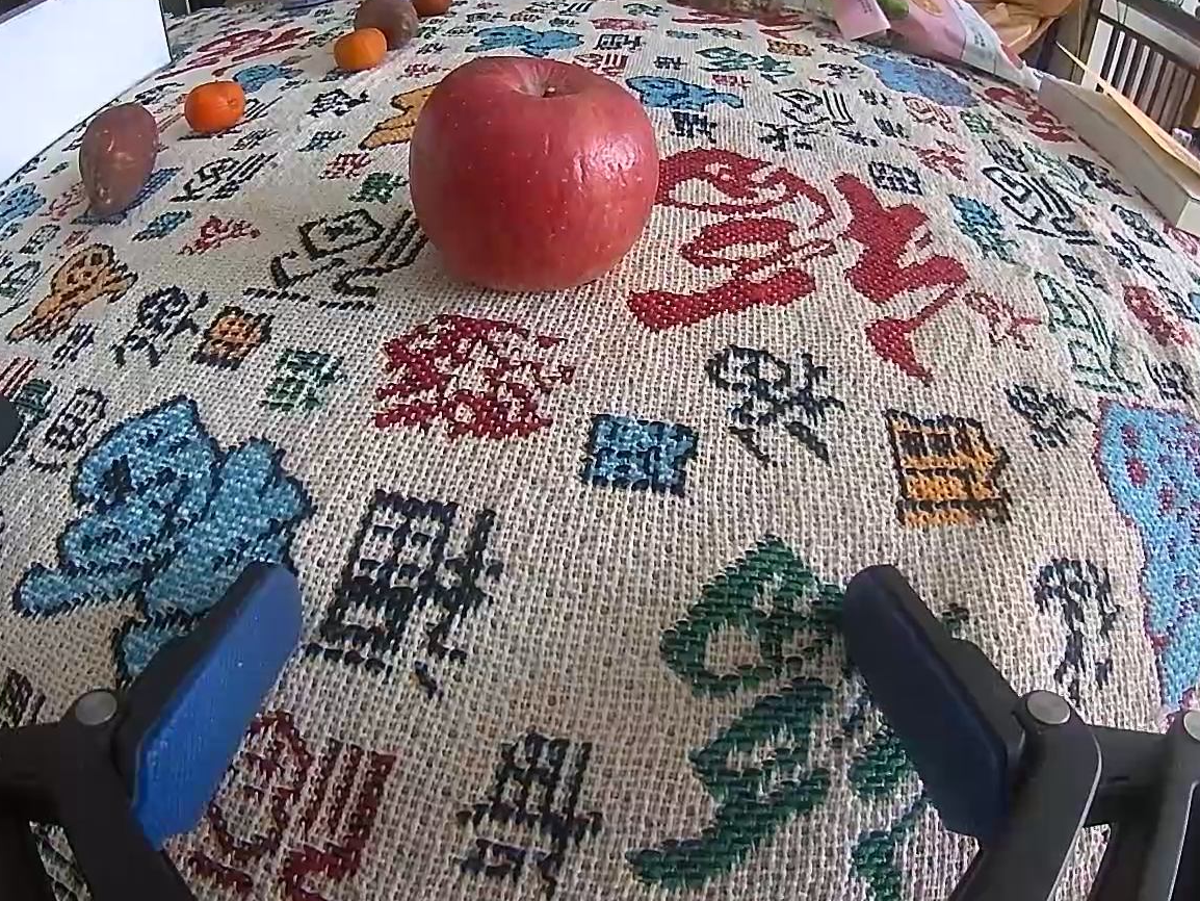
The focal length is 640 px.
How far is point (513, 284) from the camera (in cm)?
16.0
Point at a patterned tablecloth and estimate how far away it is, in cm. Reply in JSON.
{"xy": [768, 419], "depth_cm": 14.1}
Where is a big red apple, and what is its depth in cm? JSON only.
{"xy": [535, 172], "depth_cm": 13.7}
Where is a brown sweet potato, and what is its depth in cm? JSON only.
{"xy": [119, 156], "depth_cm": 20.4}
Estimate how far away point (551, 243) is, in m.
0.15
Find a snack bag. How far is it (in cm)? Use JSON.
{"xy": [914, 14], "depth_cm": 37.7}
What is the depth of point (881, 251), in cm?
19.4
